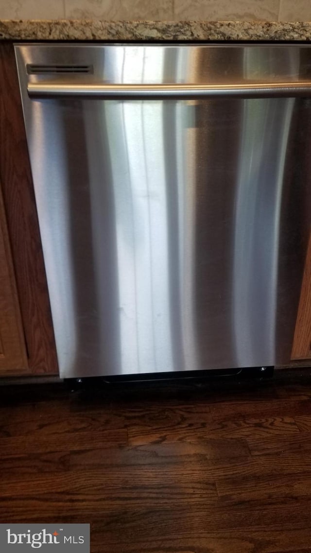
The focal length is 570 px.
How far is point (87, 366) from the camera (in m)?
1.424
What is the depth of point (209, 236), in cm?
129.1
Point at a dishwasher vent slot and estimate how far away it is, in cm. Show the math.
Pixel: (58, 69)
Edge pixels: (26, 69), (93, 69)
Span in pixels = 93 − 26 = 67 px
Real span ≈ 13.0 cm
Distance = focal length × real span / span in pixels = 570 × 13.0 / 67 = 110.6 cm
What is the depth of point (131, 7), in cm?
145.6
